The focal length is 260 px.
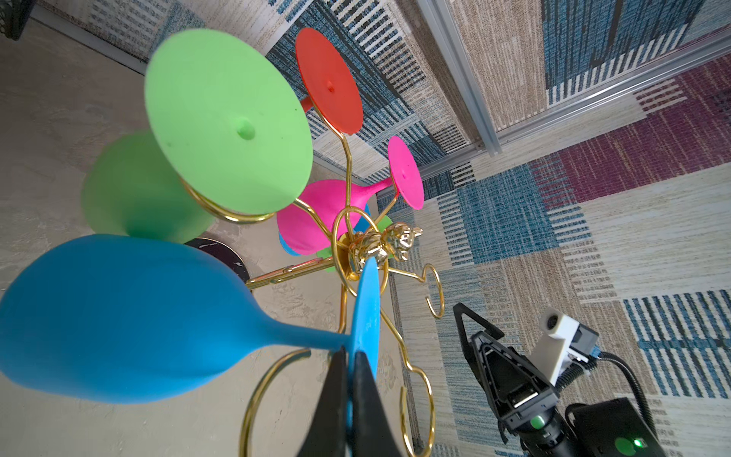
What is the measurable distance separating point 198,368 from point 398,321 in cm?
77.4

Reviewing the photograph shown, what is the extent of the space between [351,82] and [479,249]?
2.071ft

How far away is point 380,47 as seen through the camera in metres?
0.448

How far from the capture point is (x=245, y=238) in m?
0.445

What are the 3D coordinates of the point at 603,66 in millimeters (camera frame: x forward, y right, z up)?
(530, 524, 300)

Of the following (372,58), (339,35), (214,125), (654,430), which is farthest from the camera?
(372,58)

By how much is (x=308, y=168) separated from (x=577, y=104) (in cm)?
76.5

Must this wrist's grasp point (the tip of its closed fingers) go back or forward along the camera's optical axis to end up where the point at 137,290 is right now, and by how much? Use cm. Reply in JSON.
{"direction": "forward", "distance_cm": 2.4}

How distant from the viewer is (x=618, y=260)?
533mm

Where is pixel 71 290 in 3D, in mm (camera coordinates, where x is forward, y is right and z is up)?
(114, -124, -29)

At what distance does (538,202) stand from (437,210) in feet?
0.847

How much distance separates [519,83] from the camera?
0.549 m

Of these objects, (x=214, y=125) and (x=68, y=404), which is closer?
(x=214, y=125)

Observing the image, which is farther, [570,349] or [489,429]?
[489,429]

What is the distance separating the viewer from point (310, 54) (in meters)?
0.178

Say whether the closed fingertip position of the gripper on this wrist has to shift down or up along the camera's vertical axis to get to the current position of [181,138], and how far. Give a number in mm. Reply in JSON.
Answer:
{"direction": "up", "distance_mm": 80}

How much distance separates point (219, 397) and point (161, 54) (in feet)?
1.303

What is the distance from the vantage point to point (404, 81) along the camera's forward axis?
0.520 m

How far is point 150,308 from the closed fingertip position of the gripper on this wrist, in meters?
0.094

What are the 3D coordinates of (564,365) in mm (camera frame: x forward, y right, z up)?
(310, 260, -163)

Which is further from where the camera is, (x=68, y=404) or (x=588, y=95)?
(x=588, y=95)

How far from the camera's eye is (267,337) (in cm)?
12.1

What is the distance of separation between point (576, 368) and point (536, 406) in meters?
0.089

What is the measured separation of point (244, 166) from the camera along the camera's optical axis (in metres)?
0.115

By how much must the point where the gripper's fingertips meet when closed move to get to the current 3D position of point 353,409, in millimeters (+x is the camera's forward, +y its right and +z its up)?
(-25, 2, 3)

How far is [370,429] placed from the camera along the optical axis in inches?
2.49

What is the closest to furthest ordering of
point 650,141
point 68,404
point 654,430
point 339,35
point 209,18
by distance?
1. point 68,404
2. point 654,430
3. point 209,18
4. point 339,35
5. point 650,141
